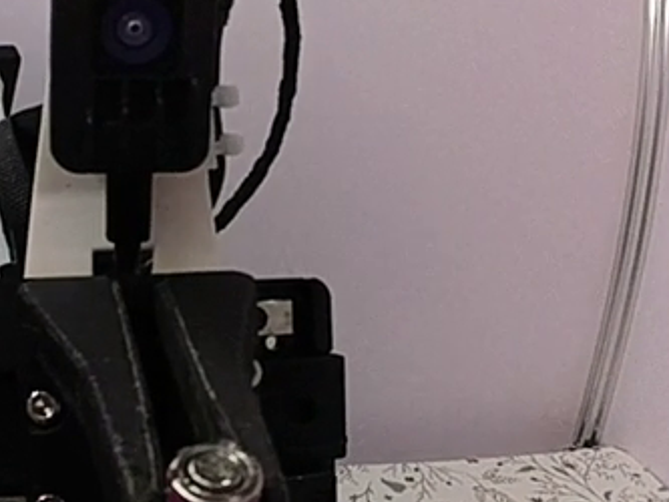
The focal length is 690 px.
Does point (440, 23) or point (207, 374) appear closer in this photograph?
point (207, 374)

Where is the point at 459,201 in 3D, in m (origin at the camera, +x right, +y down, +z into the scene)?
(0.147, -0.058, 0.802)

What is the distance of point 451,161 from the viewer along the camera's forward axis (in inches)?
30.95

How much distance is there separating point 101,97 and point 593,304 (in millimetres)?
868

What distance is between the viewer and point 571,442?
0.952 metres

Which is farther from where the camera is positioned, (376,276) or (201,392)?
(376,276)

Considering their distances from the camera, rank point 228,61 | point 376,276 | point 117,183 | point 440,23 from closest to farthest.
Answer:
1. point 117,183
2. point 228,61
3. point 440,23
4. point 376,276

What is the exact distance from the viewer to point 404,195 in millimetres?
782

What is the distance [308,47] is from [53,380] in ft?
2.127

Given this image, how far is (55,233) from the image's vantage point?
144 mm

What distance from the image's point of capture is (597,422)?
92.3 cm

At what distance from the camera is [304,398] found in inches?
6.40

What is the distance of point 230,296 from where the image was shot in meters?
0.130

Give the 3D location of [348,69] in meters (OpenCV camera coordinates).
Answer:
(0.018, -0.196, 0.727)

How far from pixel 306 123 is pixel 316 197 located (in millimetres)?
83

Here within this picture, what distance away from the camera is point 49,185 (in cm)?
14.5

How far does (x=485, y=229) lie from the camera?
821mm

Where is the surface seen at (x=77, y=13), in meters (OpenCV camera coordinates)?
(-0.051, -0.049, 0.126)

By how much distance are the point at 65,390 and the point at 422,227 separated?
28.10 inches

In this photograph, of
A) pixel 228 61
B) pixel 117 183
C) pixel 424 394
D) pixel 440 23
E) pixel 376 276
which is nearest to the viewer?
pixel 117 183

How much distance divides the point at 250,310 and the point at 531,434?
88.7cm

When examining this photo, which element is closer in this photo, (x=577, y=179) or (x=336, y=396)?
(x=336, y=396)

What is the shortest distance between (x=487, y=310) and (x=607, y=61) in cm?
35.2
